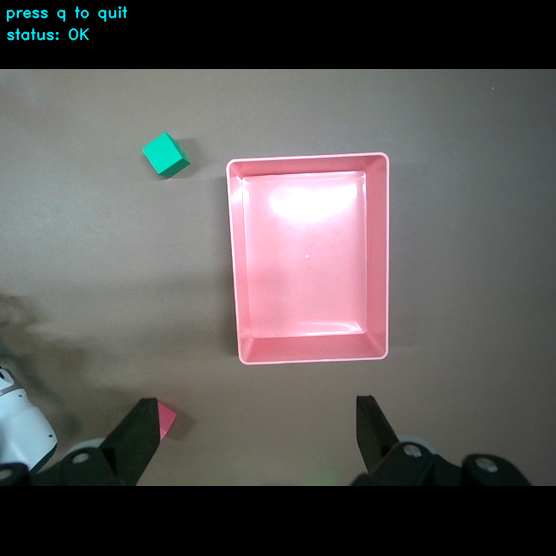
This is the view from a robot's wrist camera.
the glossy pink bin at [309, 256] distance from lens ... 61.9 centimeters.
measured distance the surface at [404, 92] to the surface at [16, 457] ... 82.6 centimeters.
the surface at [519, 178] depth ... 58.9 centimeters.
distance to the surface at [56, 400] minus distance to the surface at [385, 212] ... 15.5 centimeters.
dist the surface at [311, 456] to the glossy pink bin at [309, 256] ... 41.0 centimeters.
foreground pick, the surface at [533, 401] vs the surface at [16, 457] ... The surface at [16, 457].
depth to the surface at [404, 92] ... 57.0 centimeters.
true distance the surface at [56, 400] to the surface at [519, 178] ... 97.5 centimeters.
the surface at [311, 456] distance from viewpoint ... 68.5 centimeters.
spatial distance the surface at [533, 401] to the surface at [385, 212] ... 50.2 centimeters.
